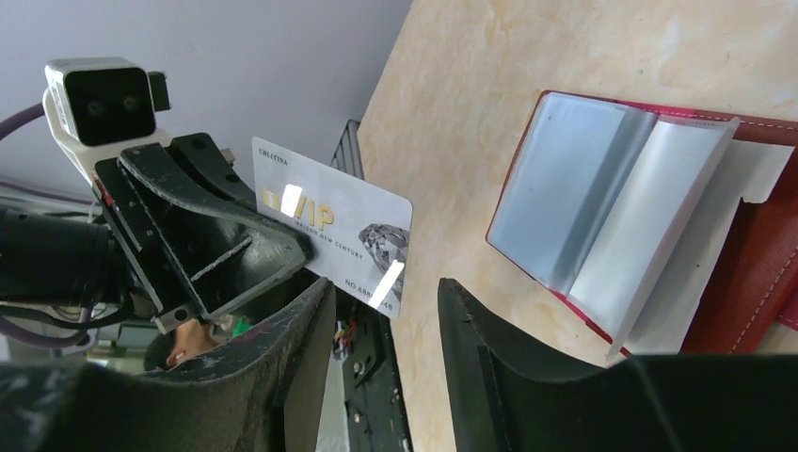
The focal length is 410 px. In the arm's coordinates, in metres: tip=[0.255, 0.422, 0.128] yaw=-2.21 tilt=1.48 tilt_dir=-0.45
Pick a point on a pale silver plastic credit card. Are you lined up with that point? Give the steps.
Pale silver plastic credit card: at (329, 221)
Spot straight below the gripper: (586, 321)
Offset right in the image: about -0.014 m
Offset up in the image: about 0.028 m
Image right, in the arm's axes = (cos(yaw), sin(yaw)) = (cos(-2.21), sin(-2.21)) = (-0.597, -0.803)
Image up, in the arm's axes = (-sin(yaw), cos(yaw)) = (0.803, -0.597)
Move = offset right * image right + offset up * image up = -0.014 * (-0.597, -0.803) + 0.028 * (0.803, -0.597) = (0.031, -0.005) m
New position = tip + move = (0.255, 0.422) + (0.031, -0.005) = (0.286, 0.417) m
Length of the move = sqrt(0.031^2 + (-0.005)^2) = 0.031 m
Lined up (within 0.02 m)? 0.031 >= 0.02, so no
